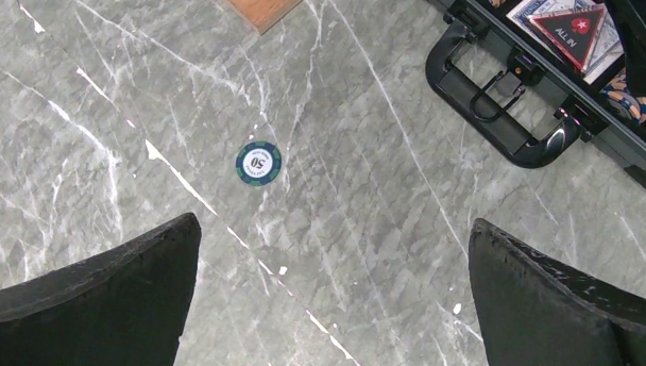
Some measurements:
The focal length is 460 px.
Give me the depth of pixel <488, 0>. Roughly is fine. 37 centimeters
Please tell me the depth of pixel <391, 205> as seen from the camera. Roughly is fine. 38 centimeters
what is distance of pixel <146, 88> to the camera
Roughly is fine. 44 centimeters
